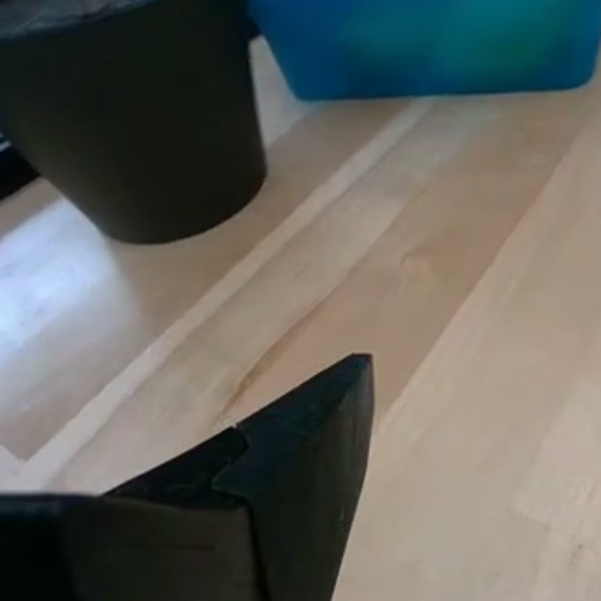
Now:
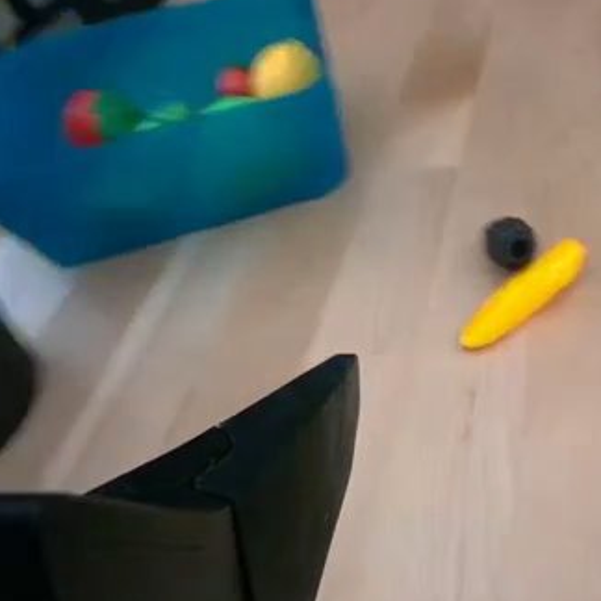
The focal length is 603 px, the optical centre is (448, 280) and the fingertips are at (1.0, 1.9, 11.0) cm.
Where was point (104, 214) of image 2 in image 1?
[349, 51]
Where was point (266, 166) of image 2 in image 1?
[520, 36]
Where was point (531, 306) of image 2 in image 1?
out of view
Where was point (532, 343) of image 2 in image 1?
out of view
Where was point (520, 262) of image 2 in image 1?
out of view
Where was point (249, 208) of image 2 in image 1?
[490, 84]
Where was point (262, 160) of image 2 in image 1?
[519, 28]
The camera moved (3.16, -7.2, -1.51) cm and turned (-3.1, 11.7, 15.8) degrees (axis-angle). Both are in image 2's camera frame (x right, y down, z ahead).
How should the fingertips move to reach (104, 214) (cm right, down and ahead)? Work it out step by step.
Match in image 1: (349, 51)
Lens distortion: small
With the camera's turn undone = (349, 51) rotated by (3.1, -11.7, -15.8) degrees = (143, 53)
Disparity in y = 53 - 214 = -161 px
Pixels from centre = 53 - 280 = -227 px
Depth = (focal length * move down - pixels from centre * move ahead) / disparity = (603 * (-7.2) - (-227) * (-1.51)) / (-161) = (-4341.6 - 342.77) / (-161) = -4684.37 / (-161) = 29.1 cm
Right of the camera ≈ -16.8 cm
Down from the camera ≈ -3.2 cm
Offset = (right, down, depth) - fingertips = (-16.8, -3.2, 29.1) - (1.0, 1.9, 11.0) = (-17.8, -5.1, 18.1) cm
Between the fingers? no
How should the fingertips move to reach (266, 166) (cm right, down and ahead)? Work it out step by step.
Match in image 1: (520, 36)
Lens distortion: small
With the camera's turn undone = (520, 36) rotated by (3.1, -11.7, -15.8) degrees = (322, 2)
Disparity in y = 2 - 166 = -164 px
Pixels from centre = 2 - 280 = -278 px
Depth = (focal length * move down - pixels from centre * move ahead) / disparity = (603 * (-7.2) - (-278) * (-1.51)) / (-164) = (-4341.6 - 419.78) / (-164) = -4761.38 / (-164) = 29.0 cm
Right of the camera = (x - centre x) * depth / focal length = (266 - 448) * 29.0 / 603 = -8.8 cm
Down from the camera = (y - centre y) * depth / focal length = (166 - 280) * 29.0 / 603 = -5.5 cm
Offset = (right, down, depth) - fingertips = (-8.8, -5.5, 29.0) - (1.0, 1.9, 11.0) = (-9.8, -7.4, 18.0) cm
Between the fingers? no
